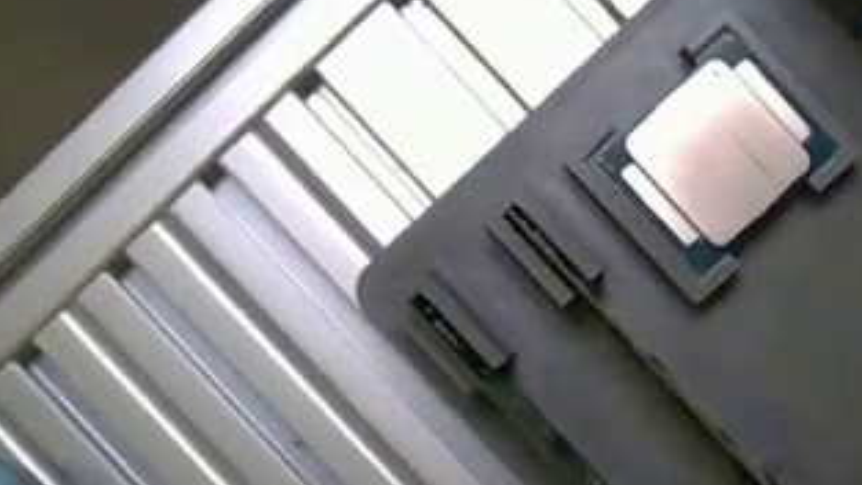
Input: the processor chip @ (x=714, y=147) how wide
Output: 4.3 centimeters
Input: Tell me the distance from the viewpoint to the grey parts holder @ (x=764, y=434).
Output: 32.2 centimeters
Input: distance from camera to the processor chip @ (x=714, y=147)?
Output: 30.6 centimeters
